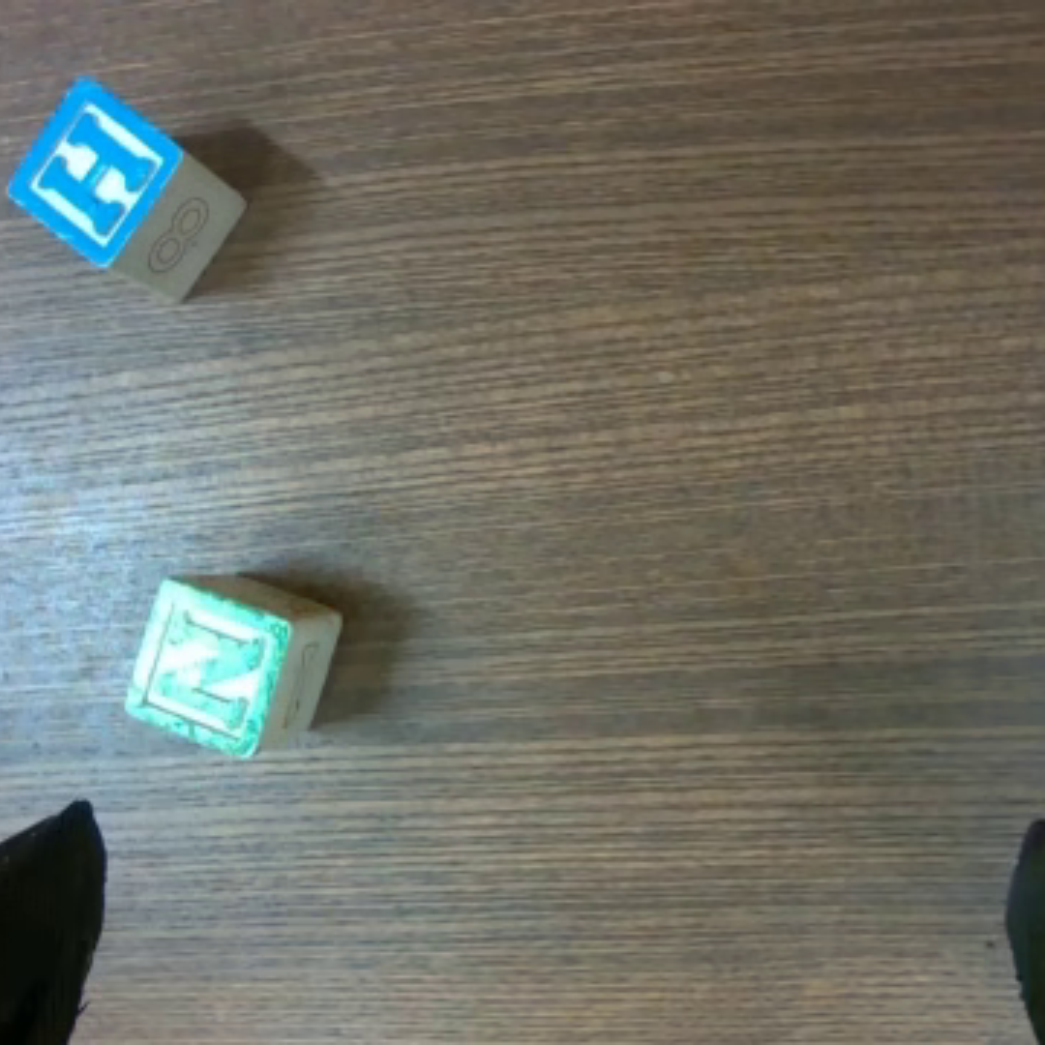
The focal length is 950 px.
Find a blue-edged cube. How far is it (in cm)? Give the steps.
Pixel: (111, 184)
Opposite edges: (82, 252), (169, 139)
Apparent span = √((169 - 82)² + (252 - 139)²) = 143 px
Actual span ≈ 2.9 cm
Distance = focal length × actual span / apparent span = 950 × 2.9 / 143 = 19.3 cm
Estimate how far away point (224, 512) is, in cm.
22.0
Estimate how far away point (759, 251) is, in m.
0.206
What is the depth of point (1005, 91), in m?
0.200
